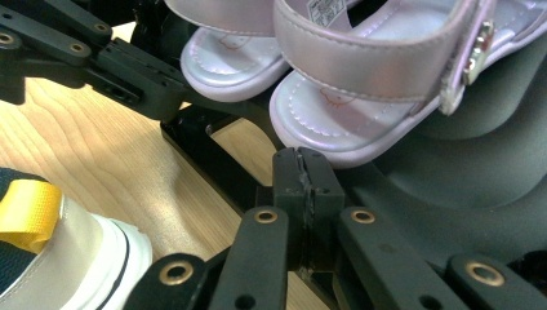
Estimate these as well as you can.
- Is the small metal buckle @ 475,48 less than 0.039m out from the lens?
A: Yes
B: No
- B: No
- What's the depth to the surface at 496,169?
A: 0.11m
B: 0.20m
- A: 0.11m
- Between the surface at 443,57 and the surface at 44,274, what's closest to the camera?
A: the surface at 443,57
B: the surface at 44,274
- A: the surface at 443,57
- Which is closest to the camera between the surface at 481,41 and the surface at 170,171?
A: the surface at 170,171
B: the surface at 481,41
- B: the surface at 481,41
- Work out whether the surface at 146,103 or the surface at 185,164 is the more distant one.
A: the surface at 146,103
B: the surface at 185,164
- B: the surface at 185,164
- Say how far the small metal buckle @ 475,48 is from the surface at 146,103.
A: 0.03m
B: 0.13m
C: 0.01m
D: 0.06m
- B: 0.13m
